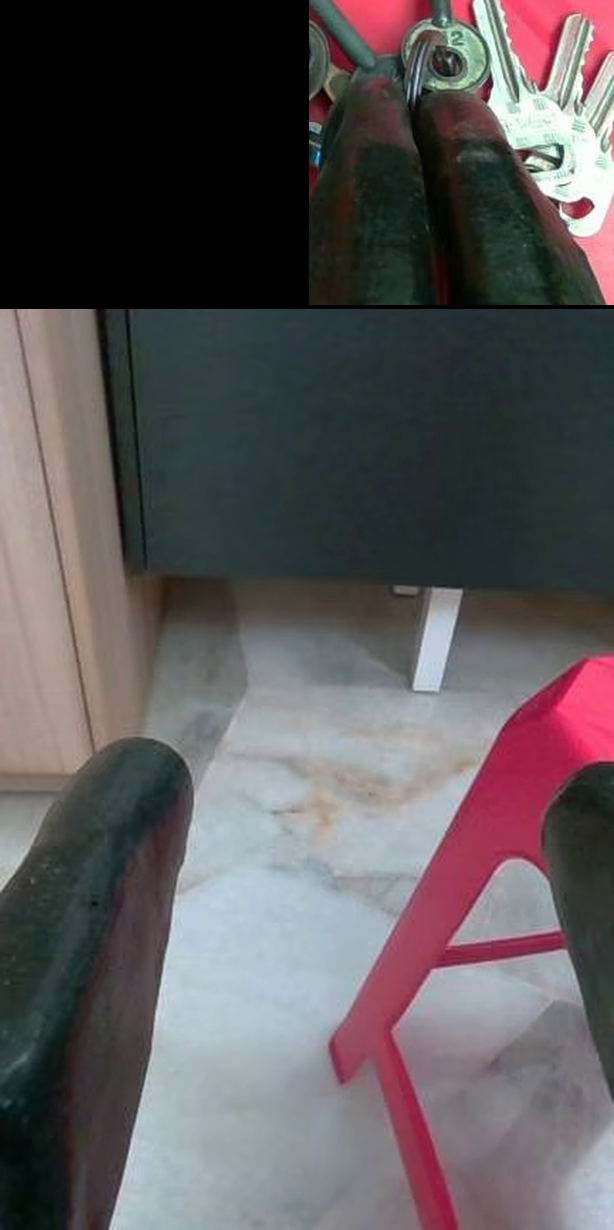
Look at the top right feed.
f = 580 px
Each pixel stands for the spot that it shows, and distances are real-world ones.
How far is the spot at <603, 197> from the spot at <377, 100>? 5.9 cm
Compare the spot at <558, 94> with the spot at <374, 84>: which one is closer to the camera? the spot at <374, 84>
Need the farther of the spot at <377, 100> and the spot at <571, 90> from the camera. the spot at <571, 90>
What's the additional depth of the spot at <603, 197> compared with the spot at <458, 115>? 4.0 cm
